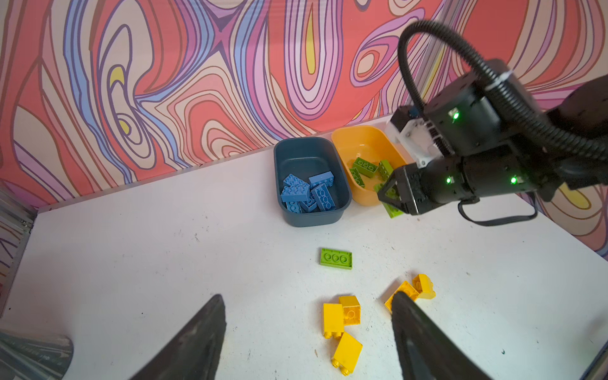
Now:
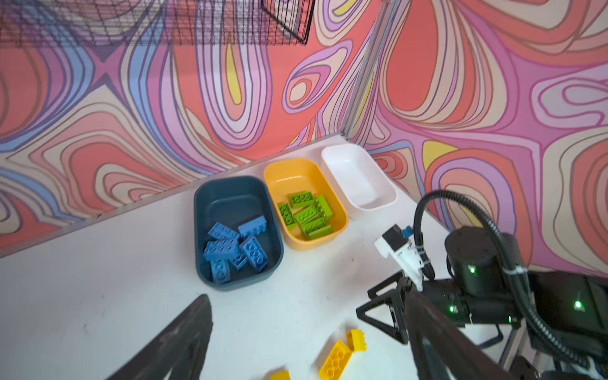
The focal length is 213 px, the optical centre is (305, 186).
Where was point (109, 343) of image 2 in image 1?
[212, 249]
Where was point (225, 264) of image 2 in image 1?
[298, 206]
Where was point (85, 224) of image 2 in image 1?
[192, 169]
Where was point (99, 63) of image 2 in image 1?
[217, 32]
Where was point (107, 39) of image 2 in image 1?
[225, 12]
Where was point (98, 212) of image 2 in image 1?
[201, 162]
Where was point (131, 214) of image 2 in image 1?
[224, 164]
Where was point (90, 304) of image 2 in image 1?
[199, 221]
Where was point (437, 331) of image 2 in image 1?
on the gripper
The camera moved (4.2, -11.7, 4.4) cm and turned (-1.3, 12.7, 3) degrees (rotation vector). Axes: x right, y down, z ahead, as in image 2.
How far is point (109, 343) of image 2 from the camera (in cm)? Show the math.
In image 1: (212, 249)
Lens distortion: small, but non-square pixels can throw off triangulation
Depth ≈ 35.2 cm
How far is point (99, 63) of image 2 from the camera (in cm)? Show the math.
In image 1: (217, 32)
Lens distortion: small, but non-square pixels can throw off triangulation
Depth ≈ 35.5 cm
